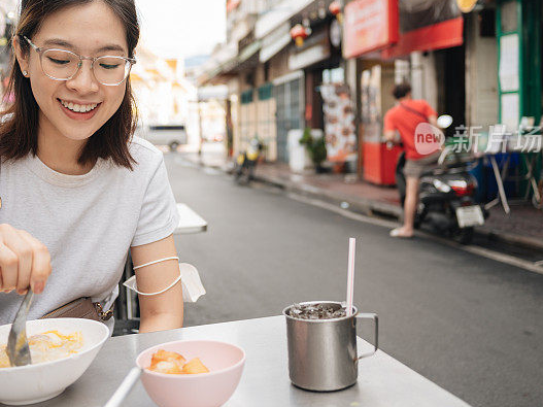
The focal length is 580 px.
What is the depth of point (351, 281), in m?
1.234
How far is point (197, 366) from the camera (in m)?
1.087
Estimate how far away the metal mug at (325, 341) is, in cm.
113.5
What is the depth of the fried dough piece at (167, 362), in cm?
109.1
